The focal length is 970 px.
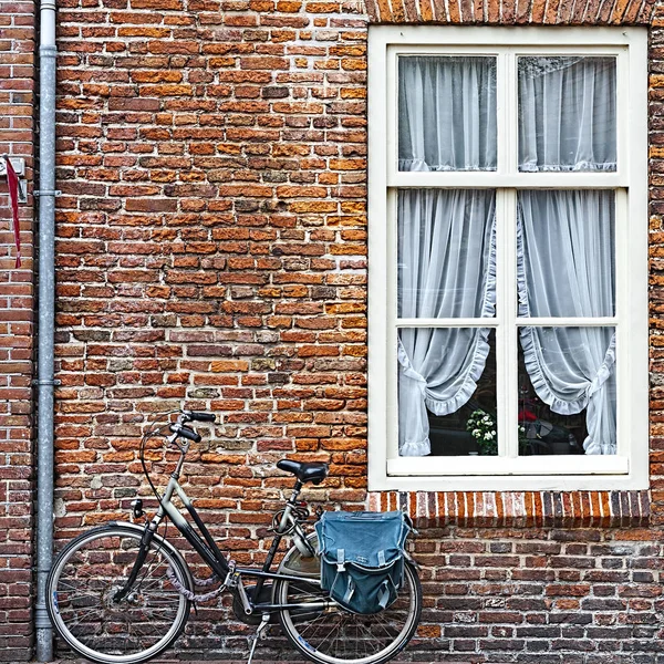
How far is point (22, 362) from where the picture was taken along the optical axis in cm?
551

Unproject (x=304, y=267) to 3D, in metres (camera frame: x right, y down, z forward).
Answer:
(-0.16, -0.38, 5.68)

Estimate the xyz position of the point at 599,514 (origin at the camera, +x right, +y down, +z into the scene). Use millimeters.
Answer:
(1535, 1045, 5578)

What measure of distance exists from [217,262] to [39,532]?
1843mm

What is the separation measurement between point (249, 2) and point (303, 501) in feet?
9.53

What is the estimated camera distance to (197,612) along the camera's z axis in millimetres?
5602

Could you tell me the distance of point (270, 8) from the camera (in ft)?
18.6

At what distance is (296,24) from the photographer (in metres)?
5.68

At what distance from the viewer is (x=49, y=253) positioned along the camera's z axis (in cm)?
554

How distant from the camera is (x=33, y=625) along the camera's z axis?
18.2 ft

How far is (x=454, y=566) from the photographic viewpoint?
18.5ft

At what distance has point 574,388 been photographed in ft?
19.1

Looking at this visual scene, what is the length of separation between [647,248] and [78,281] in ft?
11.0

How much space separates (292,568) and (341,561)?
410mm

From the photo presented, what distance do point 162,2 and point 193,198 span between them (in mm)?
1154

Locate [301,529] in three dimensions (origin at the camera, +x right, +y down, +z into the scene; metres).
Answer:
(-0.17, 1.09, 5.34)

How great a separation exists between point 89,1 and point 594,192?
10.4 feet

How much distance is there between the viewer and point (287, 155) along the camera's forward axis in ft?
18.6
